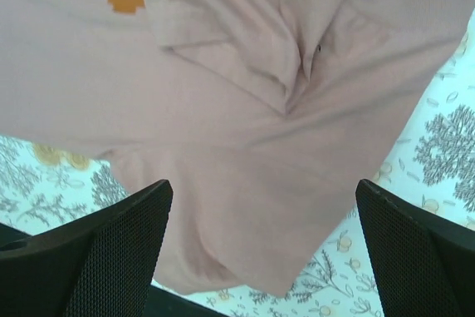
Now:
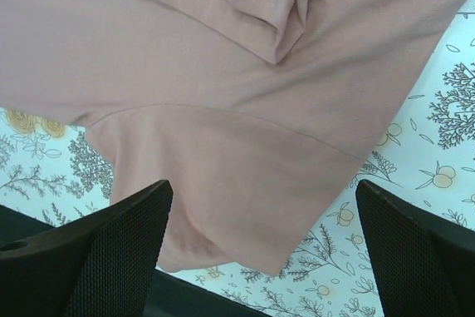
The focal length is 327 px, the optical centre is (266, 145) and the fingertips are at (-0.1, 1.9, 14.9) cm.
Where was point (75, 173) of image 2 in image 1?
[95, 202]
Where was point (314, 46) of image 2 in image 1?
[317, 99]
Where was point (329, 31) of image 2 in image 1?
[330, 87]
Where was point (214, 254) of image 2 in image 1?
[225, 278]
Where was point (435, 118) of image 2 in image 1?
[420, 159]
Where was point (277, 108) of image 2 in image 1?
[285, 150]
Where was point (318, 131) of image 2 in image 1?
[320, 169]
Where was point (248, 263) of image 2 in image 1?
[257, 285]
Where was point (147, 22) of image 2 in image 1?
[171, 73]
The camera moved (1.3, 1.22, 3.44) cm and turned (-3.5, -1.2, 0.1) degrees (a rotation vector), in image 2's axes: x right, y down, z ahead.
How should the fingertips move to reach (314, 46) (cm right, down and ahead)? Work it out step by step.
In image 1: (317, 99)
Lens distortion: small
Without the rotation = (317, 99) rotated by (3.5, 1.2, -0.1) degrees = (325, 78)
Disparity in y = 78 - 46 = 32 px
Pixels from centre = 78 - 145 = -67 px
Depth = (focal length * move down - pixels from centre * move ahead) / disparity = (327 * 1.22 - (-67) * 3.44) / 32 = (398.94 - (-230.48)) / 32 = 629.42 / 32 = 19.7 cm
Right of the camera = (x - centre x) * depth / focal length = (314 - 266) * 19.7 / 327 = 2.9 cm
Down from the camera = (y - centre y) * depth / focal length = (46 - 145) * 19.7 / 327 = -6.0 cm
Offset = (right, down, depth) - fingertips = (2.9, -6.0, 19.7) - (-0.1, 1.9, 14.9) = (3.0, -7.9, 4.8) cm
Between the fingers? no
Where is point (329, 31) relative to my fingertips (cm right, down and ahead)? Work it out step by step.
In image 1: (330, 87)
Lens distortion: small
Without the rotation = (330, 87) rotated by (3.5, 1.2, -0.1) degrees = (338, 66)
Disparity in y = 66 - 31 = 35 px
Pixels from centre = 66 - 145 = -79 px
Depth = (focal length * move down - pixels from centre * move ahead) / disparity = (327 * 1.22 - (-79) * 3.44) / 35 = (398.94 - (-271.76)) / 35 = 670.7 / 35 = 19.2 cm
Right of the camera = (x - centre x) * depth / focal length = (329 - 266) * 19.2 / 327 = 3.7 cm
Down from the camera = (y - centre y) * depth / focal length = (31 - 145) * 19.2 / 327 = -6.7 cm
Offset = (right, down, depth) - fingertips = (3.7, -6.7, 19.2) - (-0.1, 1.9, 14.9) = (3.8, -8.6, 4.3) cm
Between the fingers? no
